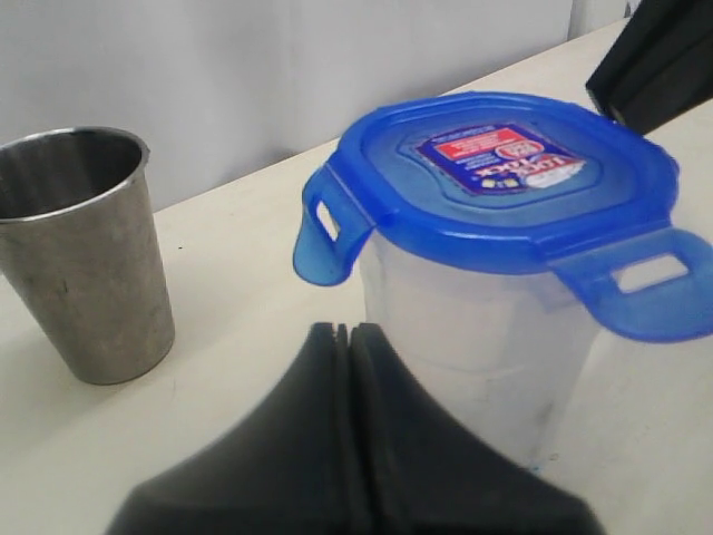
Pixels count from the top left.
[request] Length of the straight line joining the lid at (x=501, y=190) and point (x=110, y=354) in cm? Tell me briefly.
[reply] Somewhere around 24.2 centimetres.
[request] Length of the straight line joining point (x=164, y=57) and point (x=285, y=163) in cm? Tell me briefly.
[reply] Somewhere around 14.1 centimetres.
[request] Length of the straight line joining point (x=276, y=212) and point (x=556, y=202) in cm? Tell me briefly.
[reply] Somewhere around 33.1 centimetres.
